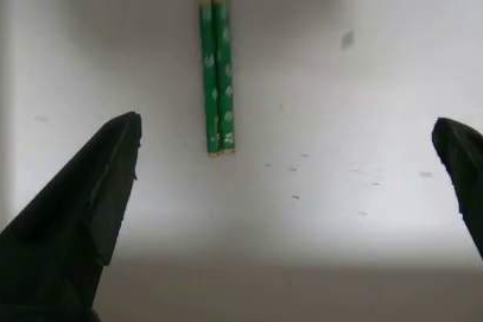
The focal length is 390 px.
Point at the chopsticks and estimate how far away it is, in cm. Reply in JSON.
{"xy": [218, 65], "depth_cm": 20.0}
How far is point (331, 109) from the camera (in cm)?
22.4
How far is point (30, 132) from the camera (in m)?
0.198
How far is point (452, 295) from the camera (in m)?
0.268
